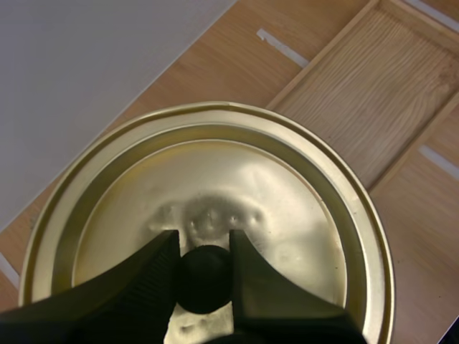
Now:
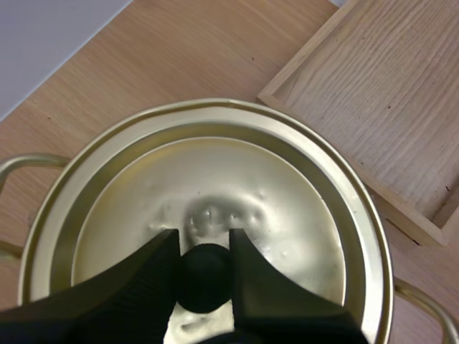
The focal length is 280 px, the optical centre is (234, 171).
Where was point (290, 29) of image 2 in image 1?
[270, 84]
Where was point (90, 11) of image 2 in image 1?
[143, 73]
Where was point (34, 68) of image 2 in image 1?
[110, 110]
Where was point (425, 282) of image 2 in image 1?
hidden
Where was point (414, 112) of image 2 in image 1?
[346, 140]
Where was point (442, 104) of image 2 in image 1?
[365, 136]
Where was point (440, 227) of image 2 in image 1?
hidden
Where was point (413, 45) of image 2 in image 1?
[350, 95]
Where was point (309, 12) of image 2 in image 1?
[283, 72]
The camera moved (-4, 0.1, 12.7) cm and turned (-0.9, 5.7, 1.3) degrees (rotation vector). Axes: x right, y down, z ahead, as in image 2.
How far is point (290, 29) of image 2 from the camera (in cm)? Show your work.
Same point in image 1: (270, 84)
Lens distortion: small
Without the rotation = (270, 84) rotated by (0.9, -5.7, -1.3) degrees = (240, 79)
Parallax in x = 240 - 290 = -50 px
Pixels from centre = 240 - 234 = 6 px
Depth = (focal length * move right - pixels from centre * move ahead) / parallax = (280 * (-4) - 6 * 12.7) / (-50) = (-1120 - 76.2) / (-50) = -1196.2 / (-50) = 23.9 cm
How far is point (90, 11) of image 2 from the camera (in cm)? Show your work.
Same point in image 1: (143, 73)
Lens distortion: small
Without the rotation = (143, 73) rotated by (0.9, -5.7, -1.3) degrees = (108, 67)
Parallax in y = 67 - 11 = 56 px
Pixels from centre = 67 - 171 = -104 px
Depth = (focal length * move down - pixels from centre * move ahead) / parallax = (280 * 0.1 - (-104) * 12.7) / 56 = (28 - (-1320.8)) / 56 = 1348.8 / 56 = 24.1 cm
